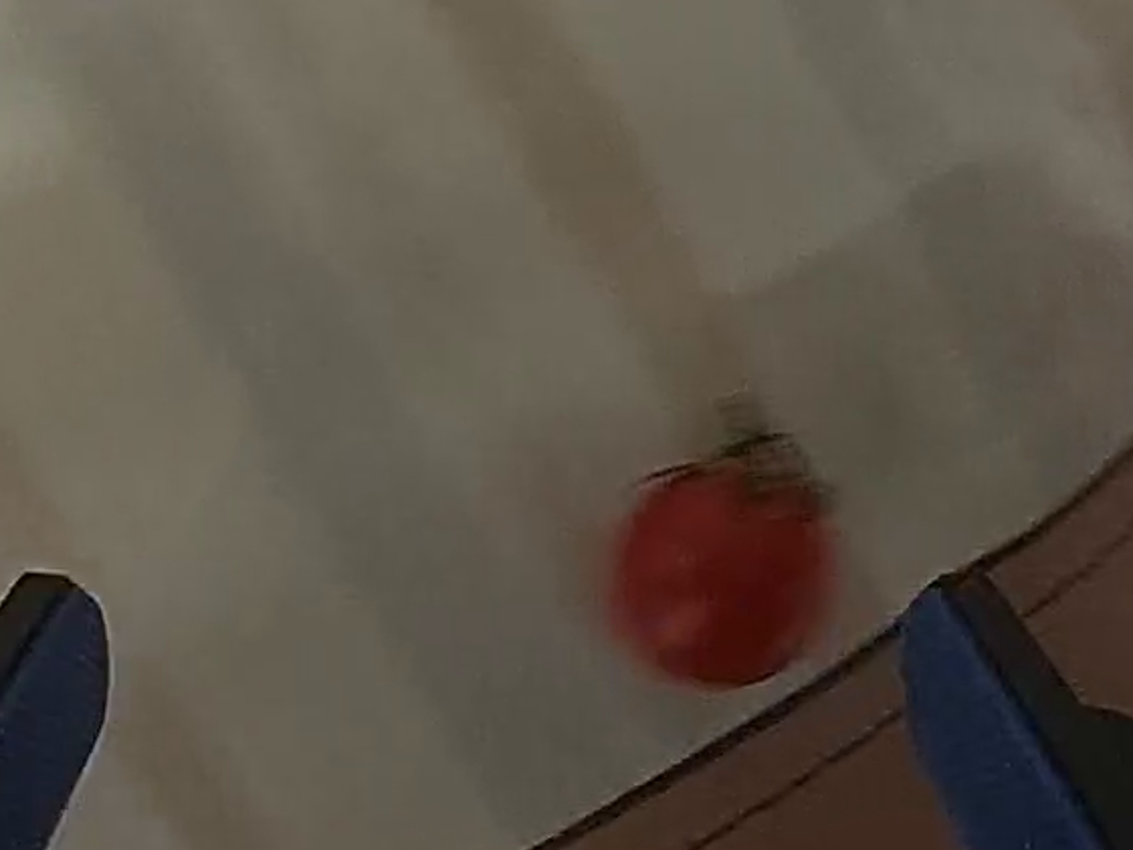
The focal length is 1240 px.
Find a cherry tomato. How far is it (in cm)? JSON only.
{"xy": [730, 552], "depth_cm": 15.4}
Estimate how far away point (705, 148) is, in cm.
16.5
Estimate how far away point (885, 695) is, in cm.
16.5
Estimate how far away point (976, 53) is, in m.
0.171
